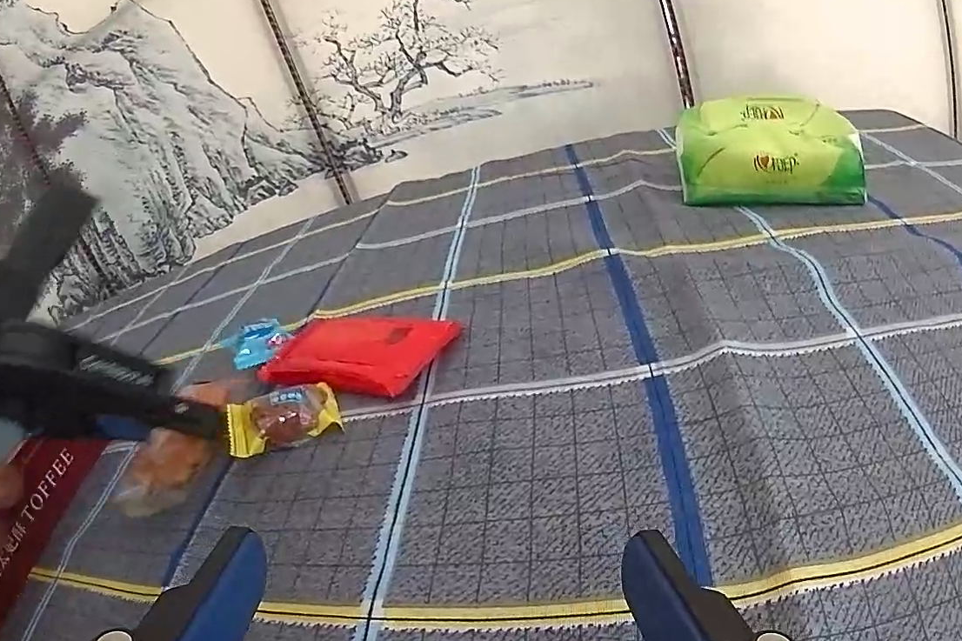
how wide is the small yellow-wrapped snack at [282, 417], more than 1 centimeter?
yes
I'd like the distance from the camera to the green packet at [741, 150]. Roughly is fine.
28 centimeters
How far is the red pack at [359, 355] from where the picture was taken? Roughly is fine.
28 centimeters
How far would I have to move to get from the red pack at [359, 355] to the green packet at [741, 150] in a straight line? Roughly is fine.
27 centimeters
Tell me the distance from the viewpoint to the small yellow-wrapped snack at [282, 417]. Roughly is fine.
25 centimeters
